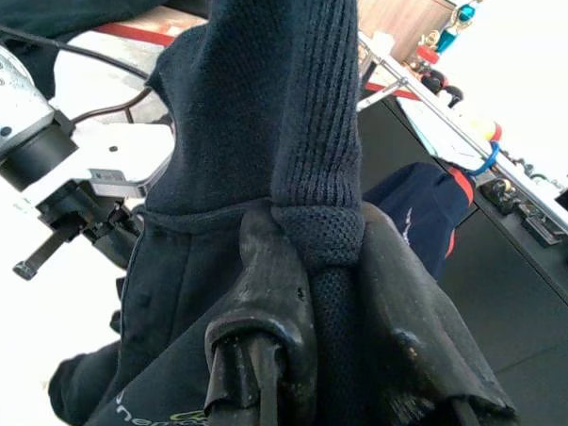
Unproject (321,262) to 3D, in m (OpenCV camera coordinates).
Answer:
(0.007, 0.009, 0.068)

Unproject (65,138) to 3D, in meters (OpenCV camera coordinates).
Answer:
(-0.147, -0.050, 0.252)

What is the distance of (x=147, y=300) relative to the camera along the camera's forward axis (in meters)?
0.17

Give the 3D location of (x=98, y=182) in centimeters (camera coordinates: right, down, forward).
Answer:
(-12.2, -2.0, 24.7)

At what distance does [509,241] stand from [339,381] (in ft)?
3.58

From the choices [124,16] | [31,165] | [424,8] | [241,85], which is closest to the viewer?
[241,85]

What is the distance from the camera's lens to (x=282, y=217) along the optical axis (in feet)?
0.23

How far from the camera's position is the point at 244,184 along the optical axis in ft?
0.37

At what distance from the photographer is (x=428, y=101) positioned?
0.69 meters

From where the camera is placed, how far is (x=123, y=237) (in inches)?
10.87

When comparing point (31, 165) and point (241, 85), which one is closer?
point (241, 85)

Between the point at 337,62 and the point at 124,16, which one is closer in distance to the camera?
the point at 337,62

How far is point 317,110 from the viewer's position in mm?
67

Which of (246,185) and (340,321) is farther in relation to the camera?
(246,185)

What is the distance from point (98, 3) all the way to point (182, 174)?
0.57 meters

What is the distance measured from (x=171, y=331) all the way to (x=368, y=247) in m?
0.12

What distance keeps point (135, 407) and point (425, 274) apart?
9.1 centimetres

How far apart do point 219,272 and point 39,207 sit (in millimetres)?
179

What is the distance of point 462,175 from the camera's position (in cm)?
66.4

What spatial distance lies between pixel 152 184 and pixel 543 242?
3.656ft

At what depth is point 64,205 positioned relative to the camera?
248 millimetres

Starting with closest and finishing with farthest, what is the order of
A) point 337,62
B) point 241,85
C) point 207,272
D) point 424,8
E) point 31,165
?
point 337,62 < point 241,85 < point 207,272 < point 31,165 < point 424,8

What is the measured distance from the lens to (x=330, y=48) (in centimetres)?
6.5
